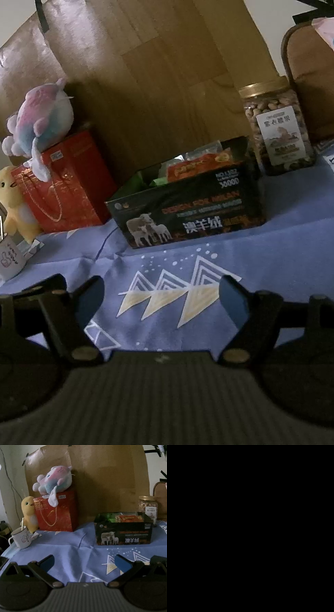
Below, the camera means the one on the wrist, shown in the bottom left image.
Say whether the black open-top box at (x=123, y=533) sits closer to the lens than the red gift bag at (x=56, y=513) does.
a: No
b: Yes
b
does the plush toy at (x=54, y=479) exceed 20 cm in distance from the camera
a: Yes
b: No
a
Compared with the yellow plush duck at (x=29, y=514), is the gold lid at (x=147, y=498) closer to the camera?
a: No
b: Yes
b
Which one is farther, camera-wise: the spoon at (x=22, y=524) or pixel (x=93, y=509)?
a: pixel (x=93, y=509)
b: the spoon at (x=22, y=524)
a
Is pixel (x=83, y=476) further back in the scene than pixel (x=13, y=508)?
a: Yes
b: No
b
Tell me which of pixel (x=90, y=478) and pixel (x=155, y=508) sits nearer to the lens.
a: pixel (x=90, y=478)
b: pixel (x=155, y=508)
b
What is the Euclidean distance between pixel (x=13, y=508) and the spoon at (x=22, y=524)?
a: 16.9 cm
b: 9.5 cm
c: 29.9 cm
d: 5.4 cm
c
